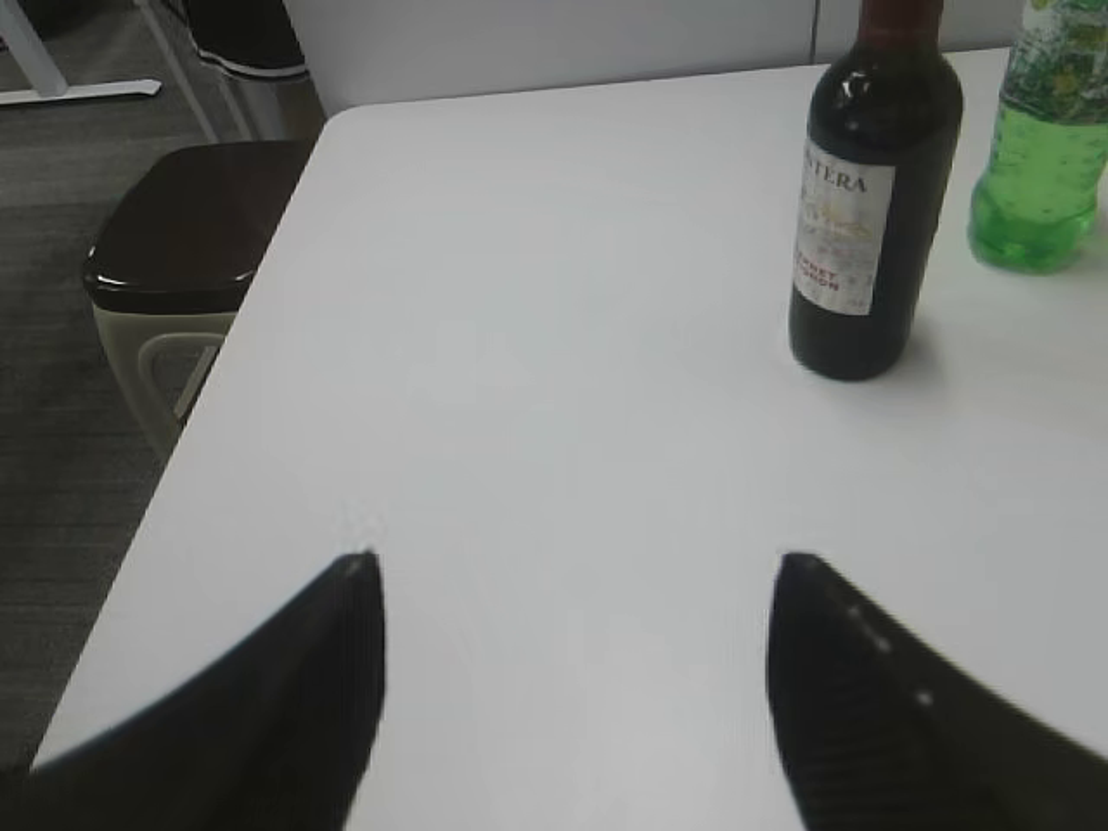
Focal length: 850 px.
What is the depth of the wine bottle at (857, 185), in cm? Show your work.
Physical size: about 6.0 cm
Opposite edges: (803, 179), (942, 195)
Size in pixels = sqrt((942 - 803)^2 + (195 - 179)^2) = 140 px
Depth = focal length * physical size / size in pixels = 850 * 6.0 / 140 = 36.4 cm
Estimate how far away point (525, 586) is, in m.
0.399
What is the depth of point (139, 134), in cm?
211.5
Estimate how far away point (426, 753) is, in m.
0.352
